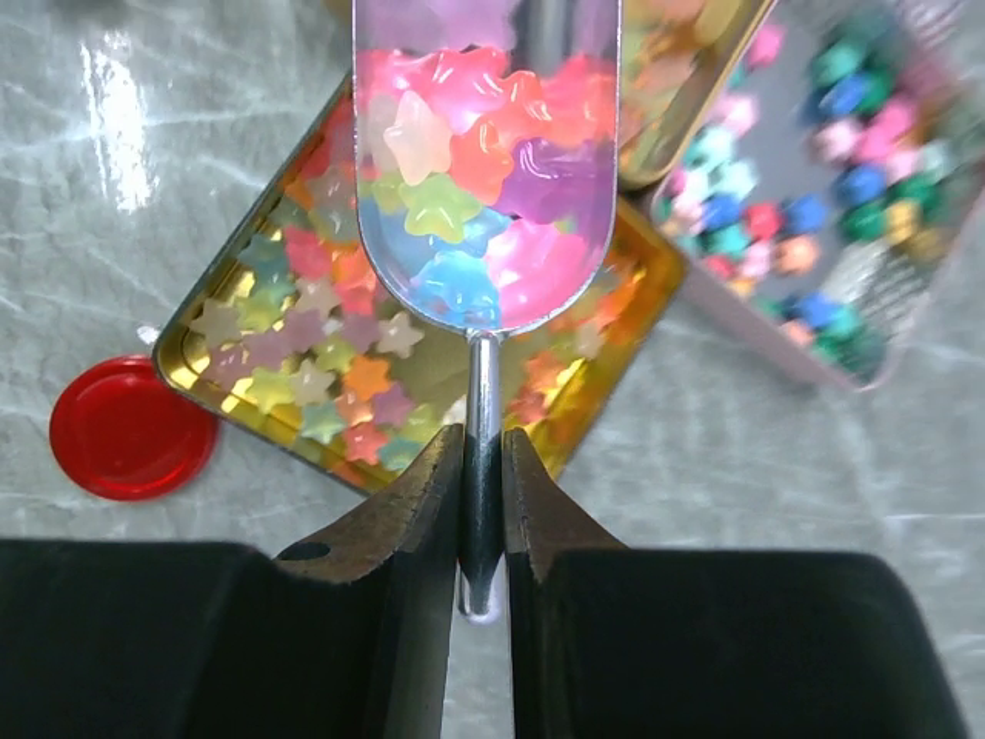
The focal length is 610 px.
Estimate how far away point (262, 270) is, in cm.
26.9
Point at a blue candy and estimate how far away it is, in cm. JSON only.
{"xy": [864, 183], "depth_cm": 35.1}
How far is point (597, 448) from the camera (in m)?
0.339
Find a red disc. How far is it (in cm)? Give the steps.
Pixel: (128, 439)
Edges: (71, 383), (182, 483)
Apparent span = sqrt((182 - 71)^2 + (483 - 383)^2) = 149 px
True span: about 6.2 cm
Distance from the camera = focal length * true span / apparent span = 610 * 6.2 / 149 = 25.4 cm
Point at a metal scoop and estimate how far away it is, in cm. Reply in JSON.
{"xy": [534, 237], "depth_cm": 13.5}
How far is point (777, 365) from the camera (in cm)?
36.1
